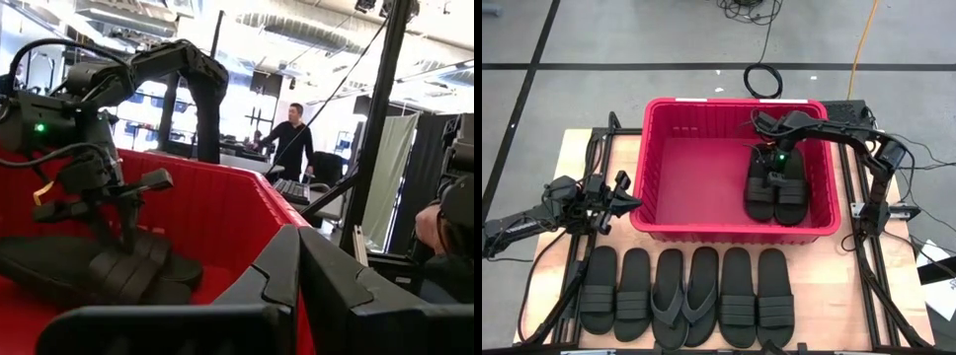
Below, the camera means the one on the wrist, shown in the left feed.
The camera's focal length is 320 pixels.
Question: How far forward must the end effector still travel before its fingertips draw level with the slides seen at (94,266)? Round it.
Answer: 24 centimetres

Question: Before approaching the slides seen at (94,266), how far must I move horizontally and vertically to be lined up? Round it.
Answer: 22 centimetres left; 18 centimetres down

